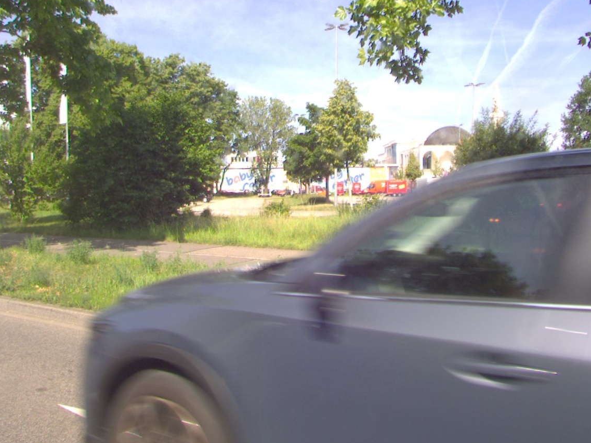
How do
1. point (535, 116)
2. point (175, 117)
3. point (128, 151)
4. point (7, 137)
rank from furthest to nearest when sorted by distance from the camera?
1. point (7, 137)
2. point (175, 117)
3. point (128, 151)
4. point (535, 116)

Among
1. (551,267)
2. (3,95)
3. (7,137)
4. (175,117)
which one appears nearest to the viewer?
(551,267)

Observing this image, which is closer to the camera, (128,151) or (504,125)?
(504,125)

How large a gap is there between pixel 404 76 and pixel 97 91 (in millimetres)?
11274

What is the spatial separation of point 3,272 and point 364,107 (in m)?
17.2

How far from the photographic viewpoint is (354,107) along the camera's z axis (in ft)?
75.7

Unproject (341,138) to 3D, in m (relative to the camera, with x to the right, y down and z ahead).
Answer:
(2.06, -3.57, 22.61)

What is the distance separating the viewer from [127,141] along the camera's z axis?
17689 mm

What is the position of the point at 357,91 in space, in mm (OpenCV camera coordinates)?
(2902, -5815, 23481)

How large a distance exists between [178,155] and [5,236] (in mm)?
7249

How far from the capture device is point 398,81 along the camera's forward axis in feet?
23.0

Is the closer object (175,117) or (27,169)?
(175,117)

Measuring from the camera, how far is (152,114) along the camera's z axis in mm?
19149

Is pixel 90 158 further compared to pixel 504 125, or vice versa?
pixel 90 158

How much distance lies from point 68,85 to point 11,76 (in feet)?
7.38

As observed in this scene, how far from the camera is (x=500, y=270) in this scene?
9.97 feet

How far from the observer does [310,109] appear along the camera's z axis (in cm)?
3946

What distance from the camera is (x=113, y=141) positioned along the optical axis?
17782 millimetres

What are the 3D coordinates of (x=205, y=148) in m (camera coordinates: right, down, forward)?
(-3.54, -2.74, 19.85)

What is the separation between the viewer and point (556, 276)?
2891mm

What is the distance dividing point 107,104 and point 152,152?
14.3 ft

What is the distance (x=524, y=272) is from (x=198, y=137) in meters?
17.9

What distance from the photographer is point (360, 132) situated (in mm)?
22749
